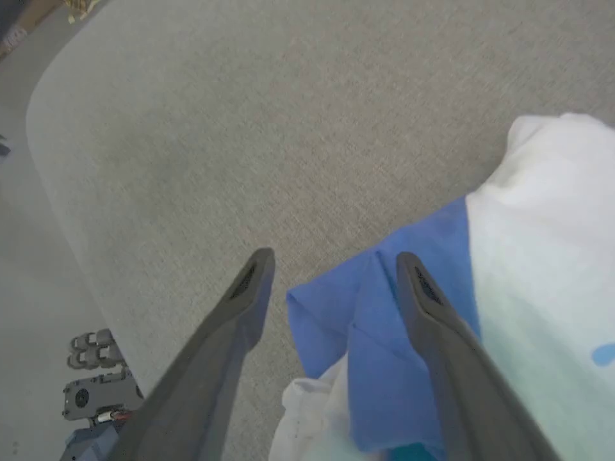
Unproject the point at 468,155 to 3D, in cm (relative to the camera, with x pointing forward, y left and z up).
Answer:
(15.6, -8.2, 3.8)

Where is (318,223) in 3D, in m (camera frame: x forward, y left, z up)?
(0.170, -0.006, 0.003)

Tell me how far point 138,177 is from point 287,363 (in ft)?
0.55

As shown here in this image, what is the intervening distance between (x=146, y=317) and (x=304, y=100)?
164 mm

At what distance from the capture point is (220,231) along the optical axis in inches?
7.50

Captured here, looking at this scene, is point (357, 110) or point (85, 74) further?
point (85, 74)

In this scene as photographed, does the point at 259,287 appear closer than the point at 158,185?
Yes

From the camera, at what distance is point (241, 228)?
0.610 ft

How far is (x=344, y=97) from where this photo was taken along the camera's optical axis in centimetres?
18.9

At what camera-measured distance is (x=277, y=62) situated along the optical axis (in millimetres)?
217

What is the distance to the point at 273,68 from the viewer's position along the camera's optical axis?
216 mm

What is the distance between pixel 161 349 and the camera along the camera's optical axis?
0.595ft

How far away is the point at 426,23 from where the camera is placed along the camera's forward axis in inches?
7.48

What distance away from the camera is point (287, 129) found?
19.5 centimetres

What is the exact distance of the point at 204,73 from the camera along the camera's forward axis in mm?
238

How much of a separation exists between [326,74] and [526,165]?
128 millimetres

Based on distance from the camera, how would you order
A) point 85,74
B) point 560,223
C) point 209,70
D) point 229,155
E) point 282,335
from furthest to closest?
point 85,74 → point 209,70 → point 229,155 → point 282,335 → point 560,223

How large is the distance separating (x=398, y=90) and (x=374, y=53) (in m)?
0.04

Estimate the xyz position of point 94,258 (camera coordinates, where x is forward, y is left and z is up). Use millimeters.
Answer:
(220, 146, -19)

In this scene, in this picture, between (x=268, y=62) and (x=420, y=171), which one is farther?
(x=268, y=62)

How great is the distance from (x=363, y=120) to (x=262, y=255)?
117mm

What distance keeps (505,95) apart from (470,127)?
0.087ft

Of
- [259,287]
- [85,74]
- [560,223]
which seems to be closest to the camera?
[259,287]
